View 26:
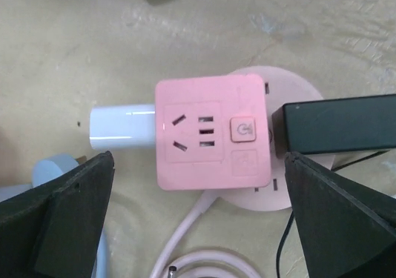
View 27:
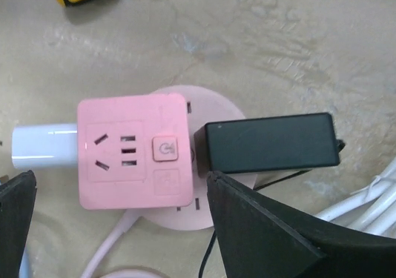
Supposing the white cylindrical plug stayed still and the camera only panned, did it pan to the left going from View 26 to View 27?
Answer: no
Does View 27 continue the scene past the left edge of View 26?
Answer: no
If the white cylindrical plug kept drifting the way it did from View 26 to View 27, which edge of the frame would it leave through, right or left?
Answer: left
